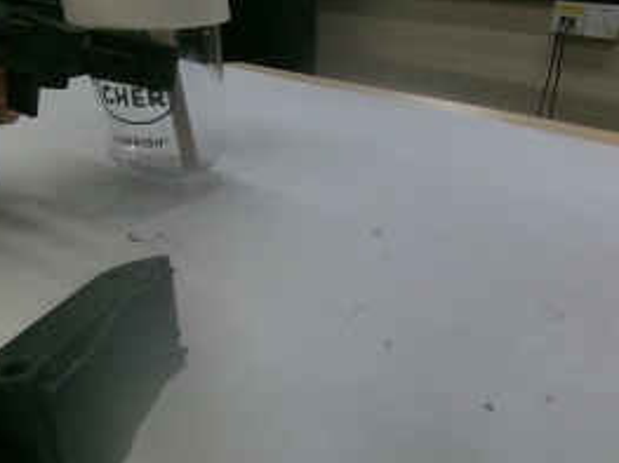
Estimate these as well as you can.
Quick one: point <358, 200> nearer the lens than point <295, 36>? Reply YES or NO.
YES.
Work out how much farther point <335, 78> lies from the camera than point <446, 139> does.
1351 millimeters.
depth of point <507, 52>
1402 millimeters.
What distance separates point <342, 457> from the camera?
160 millimeters.
distance camera point <347, 215>
297 millimeters.
Measure the straight-line distance from point <446, 139> to point <342, 457>.
292 millimeters.
Please compute the straight-line distance between point <358, 200> and point <295, 36>.
1195 millimeters.
